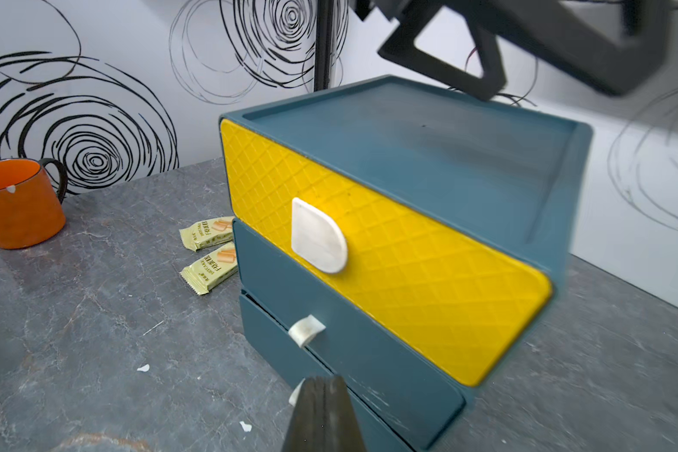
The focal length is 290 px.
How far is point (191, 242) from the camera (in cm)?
40.8
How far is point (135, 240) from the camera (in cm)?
41.7
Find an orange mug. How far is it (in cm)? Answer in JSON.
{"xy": [3, 193], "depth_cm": 34.5}
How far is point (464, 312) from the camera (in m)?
0.117
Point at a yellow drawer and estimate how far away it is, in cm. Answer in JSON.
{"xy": [447, 292], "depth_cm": 11.8}
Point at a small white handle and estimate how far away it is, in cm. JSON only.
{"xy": [308, 326], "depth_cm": 19.3}
